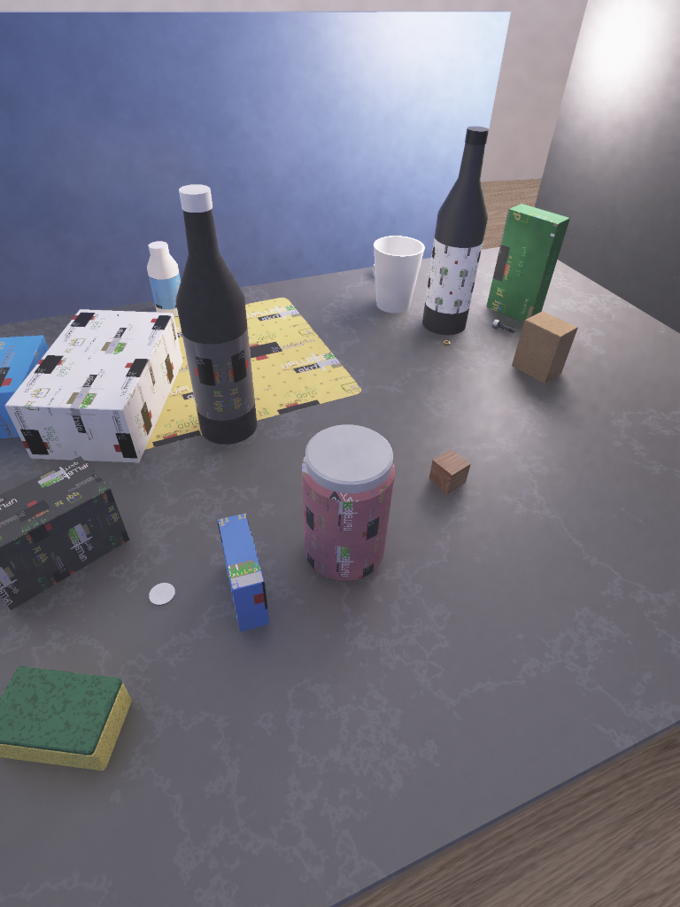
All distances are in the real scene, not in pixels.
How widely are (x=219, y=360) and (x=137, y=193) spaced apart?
686mm

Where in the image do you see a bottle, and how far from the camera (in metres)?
(163, 278), 0.899 metres

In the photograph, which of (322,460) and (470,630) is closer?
(322,460)

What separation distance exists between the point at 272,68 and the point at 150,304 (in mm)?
522

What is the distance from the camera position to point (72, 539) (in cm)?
53.5

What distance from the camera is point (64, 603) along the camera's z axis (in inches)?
20.99

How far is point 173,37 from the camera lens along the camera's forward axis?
0.962 metres

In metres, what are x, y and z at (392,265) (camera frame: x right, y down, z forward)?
(0.088, -0.315, 0.910)

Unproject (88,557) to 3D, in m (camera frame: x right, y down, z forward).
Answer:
(-0.260, 0.107, 0.561)

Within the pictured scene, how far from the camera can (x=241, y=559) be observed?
1.612ft

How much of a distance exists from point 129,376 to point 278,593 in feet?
1.083

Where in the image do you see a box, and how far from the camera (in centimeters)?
[243, 572], 48.1 centimeters

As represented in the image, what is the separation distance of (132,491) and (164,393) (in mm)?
175

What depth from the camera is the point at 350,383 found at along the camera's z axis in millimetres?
817

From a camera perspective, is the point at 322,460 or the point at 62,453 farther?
the point at 62,453

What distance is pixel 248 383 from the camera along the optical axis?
673mm

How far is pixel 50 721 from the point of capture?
1.358 feet

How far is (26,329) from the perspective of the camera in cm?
90.4
